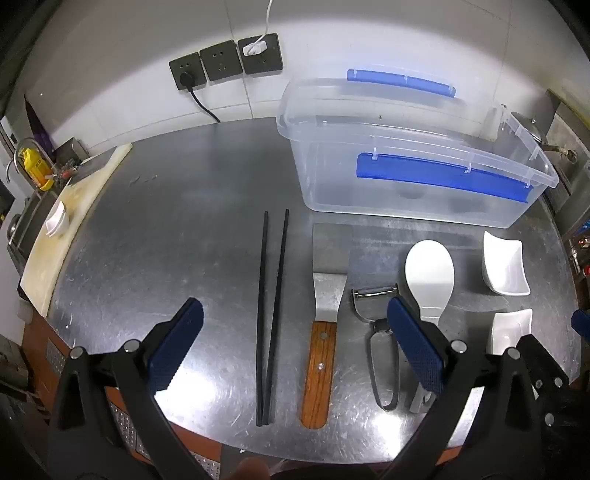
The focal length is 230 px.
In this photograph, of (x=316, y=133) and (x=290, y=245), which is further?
(x=290, y=245)

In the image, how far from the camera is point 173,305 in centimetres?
25.7

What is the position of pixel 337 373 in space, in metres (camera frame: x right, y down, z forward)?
(0.043, 0.137, 0.199)

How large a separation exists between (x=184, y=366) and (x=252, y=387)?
0.088 metres

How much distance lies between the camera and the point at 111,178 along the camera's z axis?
0.464 metres

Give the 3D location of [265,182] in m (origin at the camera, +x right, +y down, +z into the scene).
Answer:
(-0.049, -0.089, 0.354)

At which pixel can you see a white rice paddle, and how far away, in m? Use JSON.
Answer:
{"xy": [429, 276], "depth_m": 0.237}

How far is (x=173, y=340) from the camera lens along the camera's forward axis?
0.236ft

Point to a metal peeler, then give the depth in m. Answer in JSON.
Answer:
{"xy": [379, 342], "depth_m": 0.210}

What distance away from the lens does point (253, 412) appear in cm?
18.2

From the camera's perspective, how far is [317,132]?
0.612 feet

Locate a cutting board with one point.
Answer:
(73, 218)

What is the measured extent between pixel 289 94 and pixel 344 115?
0.254 m

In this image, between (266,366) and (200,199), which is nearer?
(266,366)

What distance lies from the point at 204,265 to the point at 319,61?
427mm

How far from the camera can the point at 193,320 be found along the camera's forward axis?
0.300ft

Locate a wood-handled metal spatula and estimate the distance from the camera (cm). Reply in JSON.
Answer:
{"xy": [324, 324], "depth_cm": 21.0}

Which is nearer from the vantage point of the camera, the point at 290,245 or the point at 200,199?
the point at 290,245

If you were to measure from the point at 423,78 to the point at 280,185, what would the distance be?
1.231 feet

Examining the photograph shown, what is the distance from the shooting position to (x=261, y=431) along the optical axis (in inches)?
6.65

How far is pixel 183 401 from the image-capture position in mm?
188
